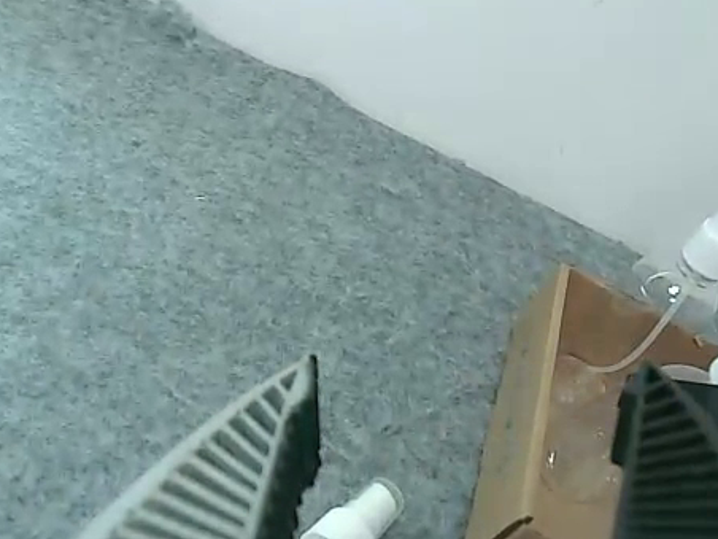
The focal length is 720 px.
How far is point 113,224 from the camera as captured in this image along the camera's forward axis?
407 millimetres

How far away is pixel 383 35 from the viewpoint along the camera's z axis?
0.55 metres

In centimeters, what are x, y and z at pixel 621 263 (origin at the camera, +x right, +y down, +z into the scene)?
(21.0, -0.5, 57.0)

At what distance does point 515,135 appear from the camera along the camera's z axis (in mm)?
574

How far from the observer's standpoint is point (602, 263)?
1.834 feet

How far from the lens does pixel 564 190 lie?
597mm

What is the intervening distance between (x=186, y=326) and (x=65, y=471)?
0.307ft

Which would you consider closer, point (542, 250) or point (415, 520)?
point (415, 520)

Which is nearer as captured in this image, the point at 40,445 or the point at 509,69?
the point at 40,445

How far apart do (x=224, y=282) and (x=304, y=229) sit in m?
0.07

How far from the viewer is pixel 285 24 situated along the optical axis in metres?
0.57

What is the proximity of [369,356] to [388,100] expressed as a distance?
0.815 ft

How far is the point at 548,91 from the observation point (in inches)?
21.24

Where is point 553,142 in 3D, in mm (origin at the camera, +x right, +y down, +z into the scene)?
(153, -100, 567)

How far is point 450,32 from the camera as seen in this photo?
0.53 metres

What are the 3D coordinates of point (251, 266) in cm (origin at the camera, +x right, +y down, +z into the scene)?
(-6.3, -0.2, 43.1)

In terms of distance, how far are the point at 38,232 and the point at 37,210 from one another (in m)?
0.01

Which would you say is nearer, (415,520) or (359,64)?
(415,520)

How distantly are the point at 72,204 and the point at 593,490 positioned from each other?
13.26 inches

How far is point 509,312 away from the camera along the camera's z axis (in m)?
0.49

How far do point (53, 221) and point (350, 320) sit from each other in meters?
0.17
